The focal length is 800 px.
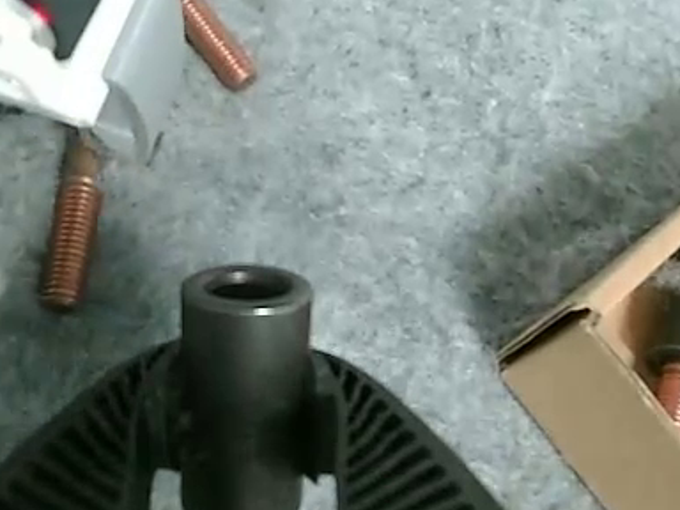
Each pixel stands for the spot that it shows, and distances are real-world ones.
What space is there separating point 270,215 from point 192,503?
0.089 metres

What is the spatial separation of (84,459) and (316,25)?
16.1 cm

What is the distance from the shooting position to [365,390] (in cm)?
11.8

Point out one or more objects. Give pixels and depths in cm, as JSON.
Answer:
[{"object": "box wall", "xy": [624, 447], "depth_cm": 17.5}]

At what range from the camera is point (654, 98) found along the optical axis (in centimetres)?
26.2

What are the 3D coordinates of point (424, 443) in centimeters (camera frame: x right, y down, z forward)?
(1.1, 2.4, 10.5)

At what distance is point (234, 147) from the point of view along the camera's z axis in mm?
200

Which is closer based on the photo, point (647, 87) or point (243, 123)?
point (243, 123)

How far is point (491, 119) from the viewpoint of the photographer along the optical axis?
234 millimetres

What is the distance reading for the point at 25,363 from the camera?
161 millimetres

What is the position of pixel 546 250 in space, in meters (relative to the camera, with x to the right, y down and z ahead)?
(0.055, -0.001, 0.219)

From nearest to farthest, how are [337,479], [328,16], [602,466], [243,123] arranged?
[337,479] → [602,466] → [243,123] → [328,16]

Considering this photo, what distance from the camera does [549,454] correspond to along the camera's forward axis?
0.192 meters

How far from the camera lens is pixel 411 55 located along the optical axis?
235 mm

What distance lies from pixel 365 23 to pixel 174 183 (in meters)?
0.083

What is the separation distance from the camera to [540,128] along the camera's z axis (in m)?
0.239

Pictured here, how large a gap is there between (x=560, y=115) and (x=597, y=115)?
0.045 ft

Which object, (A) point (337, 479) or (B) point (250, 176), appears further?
(B) point (250, 176)
